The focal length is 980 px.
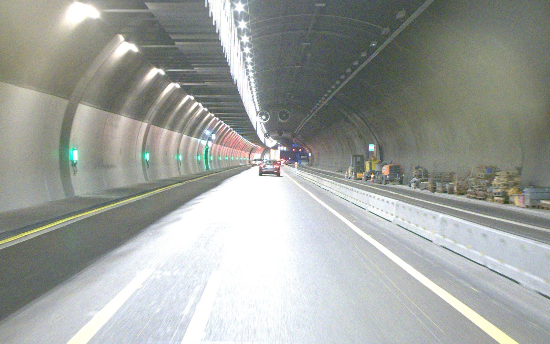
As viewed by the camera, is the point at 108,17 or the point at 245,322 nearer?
the point at 245,322

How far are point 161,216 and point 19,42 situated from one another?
17.3ft

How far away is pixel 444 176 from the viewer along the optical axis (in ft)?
171

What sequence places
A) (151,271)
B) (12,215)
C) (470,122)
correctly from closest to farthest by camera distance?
(151,271), (12,215), (470,122)

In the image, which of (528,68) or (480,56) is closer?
(528,68)

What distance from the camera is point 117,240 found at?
17.4 m

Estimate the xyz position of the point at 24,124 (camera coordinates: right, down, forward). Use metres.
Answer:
(-6.21, -1.10, 24.51)

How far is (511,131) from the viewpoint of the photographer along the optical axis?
43.2 metres

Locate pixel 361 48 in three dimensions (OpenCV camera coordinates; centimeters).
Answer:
(495, -671, 5503)

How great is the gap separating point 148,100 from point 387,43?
1299cm

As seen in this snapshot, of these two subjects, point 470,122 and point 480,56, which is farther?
point 470,122

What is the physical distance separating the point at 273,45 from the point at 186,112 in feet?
26.8

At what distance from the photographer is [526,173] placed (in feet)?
125

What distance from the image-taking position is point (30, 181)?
25178mm

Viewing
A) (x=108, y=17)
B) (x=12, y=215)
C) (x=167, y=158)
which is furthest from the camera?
(x=167, y=158)

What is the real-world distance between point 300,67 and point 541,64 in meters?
38.5

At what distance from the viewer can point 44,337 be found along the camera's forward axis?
8192 mm

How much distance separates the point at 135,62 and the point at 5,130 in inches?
488

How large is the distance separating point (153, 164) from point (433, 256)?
120ft

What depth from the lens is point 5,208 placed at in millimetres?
22298

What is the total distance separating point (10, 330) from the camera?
8.48m

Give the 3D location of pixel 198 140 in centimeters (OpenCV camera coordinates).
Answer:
(-605, -227, 7955)

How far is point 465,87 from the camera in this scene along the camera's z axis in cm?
4690
